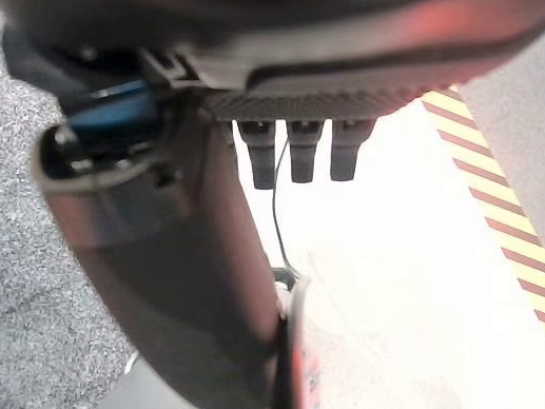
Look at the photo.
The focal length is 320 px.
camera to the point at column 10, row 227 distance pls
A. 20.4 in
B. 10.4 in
A
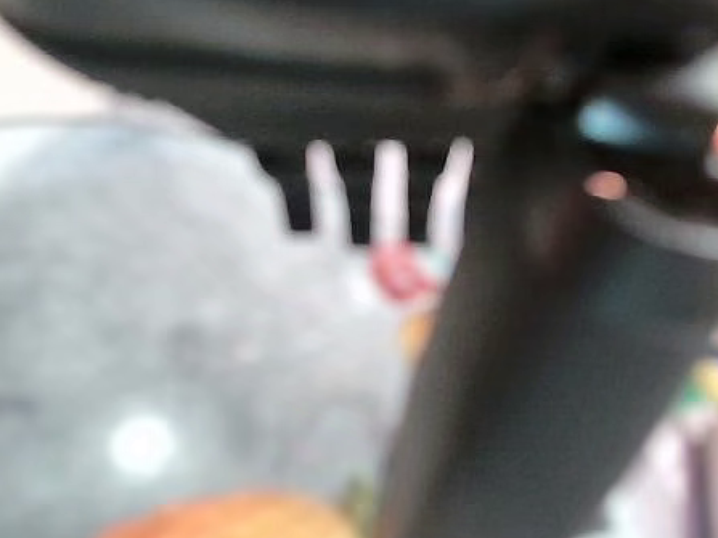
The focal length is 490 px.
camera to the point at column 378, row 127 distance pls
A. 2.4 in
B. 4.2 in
A
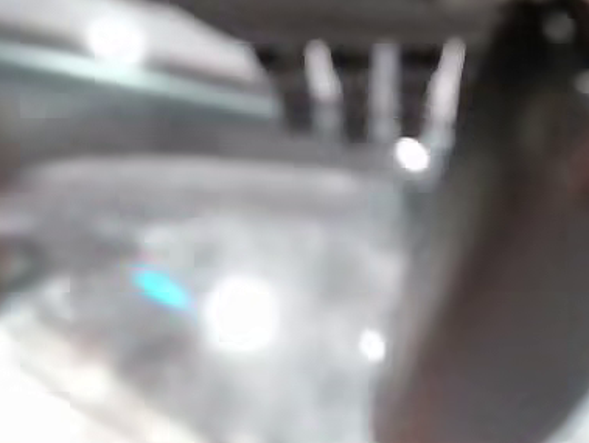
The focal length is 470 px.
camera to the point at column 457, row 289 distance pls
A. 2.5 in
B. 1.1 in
A
